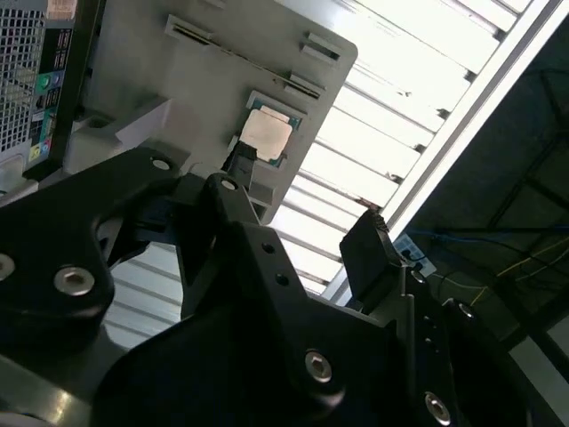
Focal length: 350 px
Who's closer to the camera, the surface at <316, 203> or the surface at <520, 264>? Format: JSON
Answer:
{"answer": "surface at <316, 203>"}
Say which is more distant from the camera: the surface at <352, 31> or the surface at <550, 164>. Format: JSON
Answer:
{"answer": "surface at <550, 164>"}
quick check: the surface at <501, 256> or the surface at <161, 58> closer to cam? Format: JSON
Answer:
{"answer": "surface at <161, 58>"}
What's the distance to the surface at <347, 353> from the camera position? Give it in cm. Format: JSON
Answer:
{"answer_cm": 8}
